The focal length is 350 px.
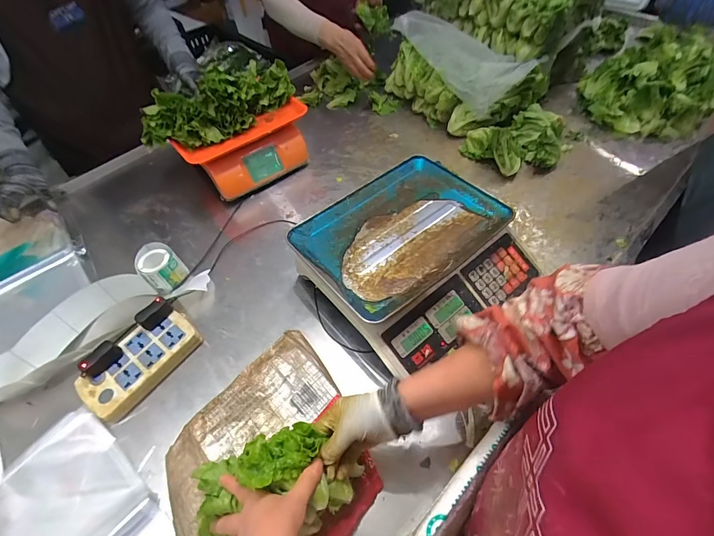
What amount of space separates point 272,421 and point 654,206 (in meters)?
0.826

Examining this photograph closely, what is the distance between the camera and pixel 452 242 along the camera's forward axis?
575 mm

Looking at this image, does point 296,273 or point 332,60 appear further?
point 332,60

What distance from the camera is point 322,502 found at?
0.392 metres

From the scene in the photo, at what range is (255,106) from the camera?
0.802 metres

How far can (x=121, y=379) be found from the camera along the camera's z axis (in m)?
0.540

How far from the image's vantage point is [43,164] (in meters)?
1.340

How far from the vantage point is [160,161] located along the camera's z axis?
0.934 meters

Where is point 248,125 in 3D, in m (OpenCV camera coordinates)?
(-0.240, -0.314, 0.770)

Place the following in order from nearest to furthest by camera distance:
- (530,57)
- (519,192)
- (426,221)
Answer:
(426,221) → (519,192) → (530,57)

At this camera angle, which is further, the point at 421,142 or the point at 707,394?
the point at 421,142

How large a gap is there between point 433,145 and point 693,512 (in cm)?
87.4

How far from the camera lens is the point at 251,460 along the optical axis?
1.280 feet

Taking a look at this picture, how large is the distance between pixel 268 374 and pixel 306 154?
0.553 meters

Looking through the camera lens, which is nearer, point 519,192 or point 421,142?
point 519,192

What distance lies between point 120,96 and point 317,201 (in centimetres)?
58.6

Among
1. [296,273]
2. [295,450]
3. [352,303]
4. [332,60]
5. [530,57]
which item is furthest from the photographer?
[332,60]

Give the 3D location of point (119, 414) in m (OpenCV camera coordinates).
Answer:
(-0.357, 0.219, 0.516)

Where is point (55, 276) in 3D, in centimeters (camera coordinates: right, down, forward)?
(-63.0, 1.8, 72.0)

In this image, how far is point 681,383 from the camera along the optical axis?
0.614 ft

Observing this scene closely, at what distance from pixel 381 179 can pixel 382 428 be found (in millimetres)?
445

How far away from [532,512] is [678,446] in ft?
0.350

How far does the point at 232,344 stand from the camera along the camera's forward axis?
0.601m
